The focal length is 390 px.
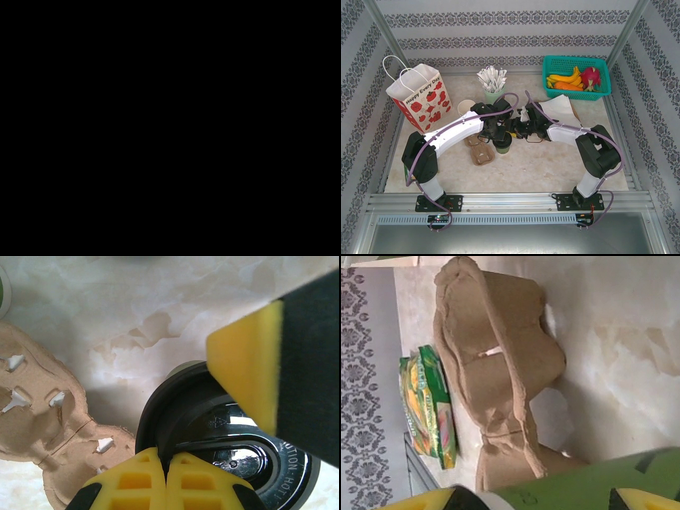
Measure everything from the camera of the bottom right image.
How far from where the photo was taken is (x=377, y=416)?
2.270 ft

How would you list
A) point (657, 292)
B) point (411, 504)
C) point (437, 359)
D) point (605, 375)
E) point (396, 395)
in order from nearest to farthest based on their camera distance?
point (411, 504) → point (657, 292) → point (605, 375) → point (437, 359) → point (396, 395)

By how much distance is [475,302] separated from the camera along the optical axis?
27.3cm

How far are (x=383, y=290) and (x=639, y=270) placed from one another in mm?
545

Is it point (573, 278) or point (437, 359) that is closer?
point (573, 278)

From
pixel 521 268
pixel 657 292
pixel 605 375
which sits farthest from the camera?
pixel 521 268

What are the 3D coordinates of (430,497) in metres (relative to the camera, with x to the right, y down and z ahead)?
(-0.017, 0.024, 0.086)

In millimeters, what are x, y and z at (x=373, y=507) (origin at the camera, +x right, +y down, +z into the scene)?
(-247, 224, 737)

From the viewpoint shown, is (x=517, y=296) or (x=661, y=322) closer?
(x=661, y=322)

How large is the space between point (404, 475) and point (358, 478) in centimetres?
7.9

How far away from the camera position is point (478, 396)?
279 millimetres

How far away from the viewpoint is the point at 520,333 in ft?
0.726

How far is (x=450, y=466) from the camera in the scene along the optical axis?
449 mm

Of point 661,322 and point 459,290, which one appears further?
point 459,290

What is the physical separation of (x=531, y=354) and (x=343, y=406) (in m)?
0.528

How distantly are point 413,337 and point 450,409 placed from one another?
156 mm

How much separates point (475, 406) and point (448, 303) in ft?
0.245

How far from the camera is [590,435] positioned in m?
0.228

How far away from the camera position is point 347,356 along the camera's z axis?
2.102 ft

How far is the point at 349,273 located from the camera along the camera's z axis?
1.995 ft

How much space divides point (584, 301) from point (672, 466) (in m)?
0.105

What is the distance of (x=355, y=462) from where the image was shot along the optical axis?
27.41 inches

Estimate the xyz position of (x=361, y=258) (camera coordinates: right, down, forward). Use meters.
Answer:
(-0.075, -0.063, 0.200)
